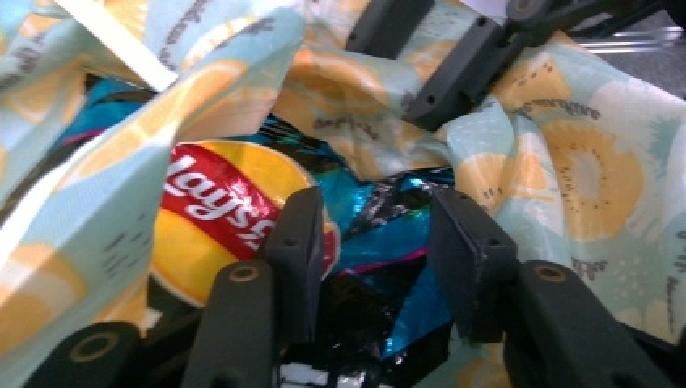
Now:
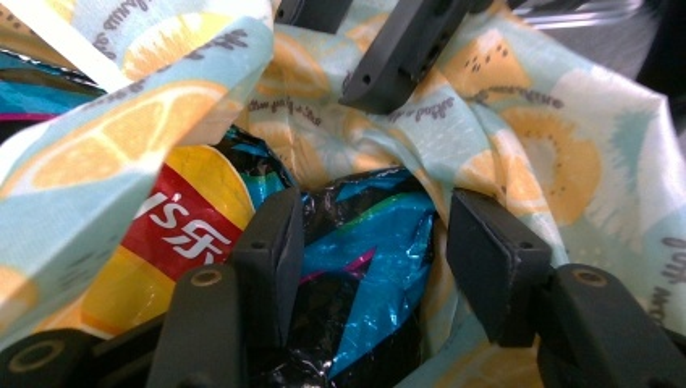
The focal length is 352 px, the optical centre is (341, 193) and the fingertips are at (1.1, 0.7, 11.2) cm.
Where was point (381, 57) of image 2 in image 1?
[445, 82]
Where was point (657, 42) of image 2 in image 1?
out of view
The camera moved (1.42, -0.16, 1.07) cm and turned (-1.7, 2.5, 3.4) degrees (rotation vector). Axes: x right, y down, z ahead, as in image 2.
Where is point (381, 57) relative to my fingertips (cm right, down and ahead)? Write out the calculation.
In image 1: (445, 82)
Lens distortion: small
Corrected for the turn = (445, 82) rotated by (1.7, -2.5, -3.4) degrees = (422, 66)
Parallax in x = 422 - 381 = 41 px
Pixels from centre = 422 - 341 = 81 px
Depth = (focal length × move right - pixels from centre × move ahead) / parallax = (352 × 1.42 - 81 × 1.07) / 41 = (499.84 - 86.67) / 41 = 413.17 / 41 = 10.1 cm
Right of the camera = (x - centre x) × depth / focal length = (381 - 341) × 10.1 / 352 = 1.1 cm
Down from the camera = (y - centre y) × depth / focal length = (57 - 193) × 10.1 / 352 = -3.9 cm
Offset = (right, down, depth) - fingertips = (1.1, -3.9, 10.1) - (1.1, 0.7, 11.2) = (0.0, -4.6, -1.1) cm
Is that point where the fingertips would close? no
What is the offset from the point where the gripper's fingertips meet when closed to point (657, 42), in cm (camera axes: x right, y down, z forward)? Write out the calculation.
In image 1: out of view, so can't triangulate
Depth by eye ≈ 24.0 cm
Right of the camera ≈ 21.8 cm
Down from the camera ≈ -10.4 cm
Offset = (right, down, depth) - fingertips = (21.8, -10.4, 24.0) - (1.1, 0.7, 11.2) = (20.7, -11.1, 12.8) cm
Is that point where the fingertips would close? no
